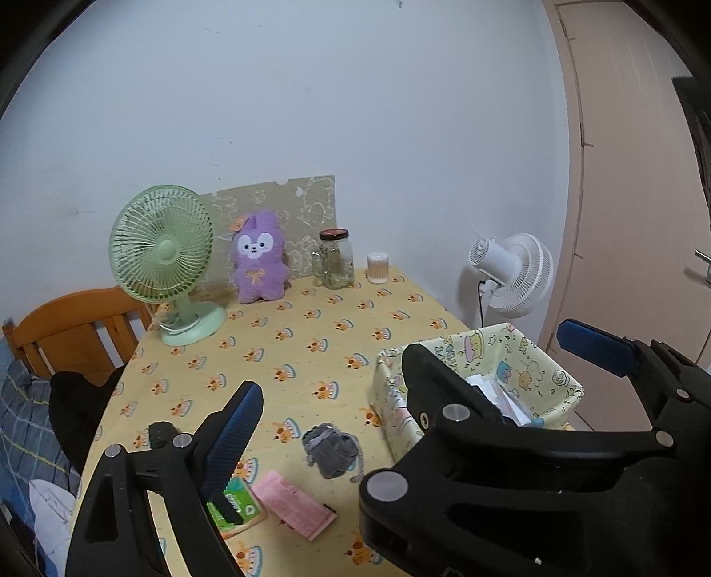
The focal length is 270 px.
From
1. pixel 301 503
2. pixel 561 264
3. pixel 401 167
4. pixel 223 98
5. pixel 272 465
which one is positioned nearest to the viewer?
pixel 301 503

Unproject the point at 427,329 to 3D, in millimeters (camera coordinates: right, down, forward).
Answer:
(132, 36, 516)

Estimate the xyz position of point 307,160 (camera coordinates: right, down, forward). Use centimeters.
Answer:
(-13.5, -39.5, 63.7)

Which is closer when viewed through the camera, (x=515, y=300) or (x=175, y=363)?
(x=175, y=363)

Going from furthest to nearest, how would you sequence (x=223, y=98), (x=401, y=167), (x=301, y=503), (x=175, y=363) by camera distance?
(x=401, y=167) > (x=223, y=98) > (x=175, y=363) > (x=301, y=503)

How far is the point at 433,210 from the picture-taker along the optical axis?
807 millimetres

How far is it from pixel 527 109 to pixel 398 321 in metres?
1.011

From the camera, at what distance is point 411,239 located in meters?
0.831

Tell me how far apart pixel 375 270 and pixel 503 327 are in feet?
1.381

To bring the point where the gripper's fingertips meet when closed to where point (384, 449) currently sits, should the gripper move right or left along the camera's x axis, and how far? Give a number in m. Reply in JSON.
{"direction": "right", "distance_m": 0.031}

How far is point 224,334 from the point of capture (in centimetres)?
53.0

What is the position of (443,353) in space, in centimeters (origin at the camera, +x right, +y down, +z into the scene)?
(10.3, 5.2, 32.0)

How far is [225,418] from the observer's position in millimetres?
83

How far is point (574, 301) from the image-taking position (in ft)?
3.261

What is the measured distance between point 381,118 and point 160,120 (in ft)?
2.021

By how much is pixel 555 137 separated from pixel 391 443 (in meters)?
1.324

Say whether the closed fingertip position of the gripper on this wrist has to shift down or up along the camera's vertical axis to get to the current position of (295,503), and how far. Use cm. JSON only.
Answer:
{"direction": "down", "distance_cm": 16.3}

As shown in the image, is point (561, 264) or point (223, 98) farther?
point (561, 264)

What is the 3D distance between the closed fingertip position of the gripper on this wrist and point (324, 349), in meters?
0.355

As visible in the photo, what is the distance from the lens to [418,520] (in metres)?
0.038

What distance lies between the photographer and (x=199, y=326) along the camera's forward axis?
1.737 ft

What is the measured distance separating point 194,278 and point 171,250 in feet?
0.302

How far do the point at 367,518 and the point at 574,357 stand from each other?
1.465 meters

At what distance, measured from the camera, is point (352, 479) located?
0.854 ft

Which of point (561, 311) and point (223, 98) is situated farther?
point (561, 311)

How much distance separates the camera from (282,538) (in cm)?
19.5

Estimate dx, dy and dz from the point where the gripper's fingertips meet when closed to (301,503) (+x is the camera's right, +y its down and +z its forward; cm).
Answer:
(-5.8, 16.3, 9.5)
